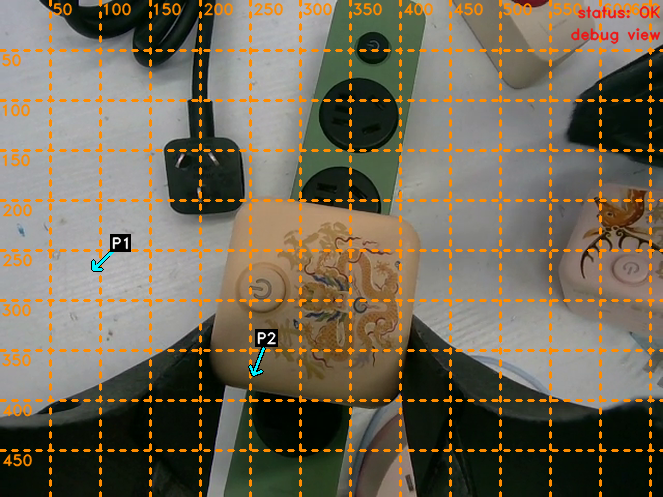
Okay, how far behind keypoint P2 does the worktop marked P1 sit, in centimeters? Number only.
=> 8.2
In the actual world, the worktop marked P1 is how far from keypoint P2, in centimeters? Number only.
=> 12.7
